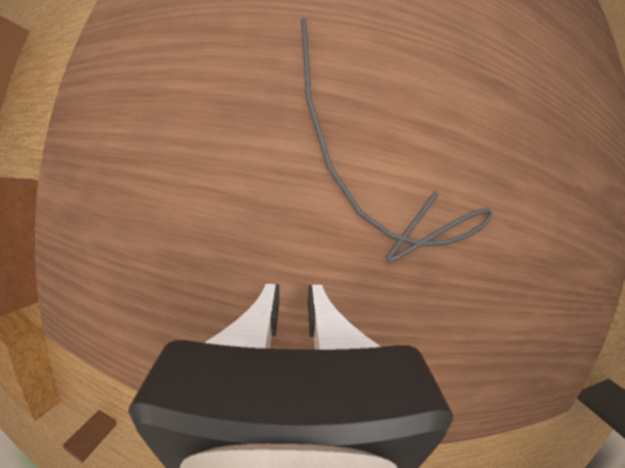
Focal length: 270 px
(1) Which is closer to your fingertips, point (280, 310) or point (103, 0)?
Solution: point (280, 310)
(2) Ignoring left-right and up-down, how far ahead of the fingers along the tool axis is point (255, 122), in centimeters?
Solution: around 3.9 cm
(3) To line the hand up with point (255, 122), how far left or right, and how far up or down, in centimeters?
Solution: 2.5 cm to the left, then 9.8 cm up
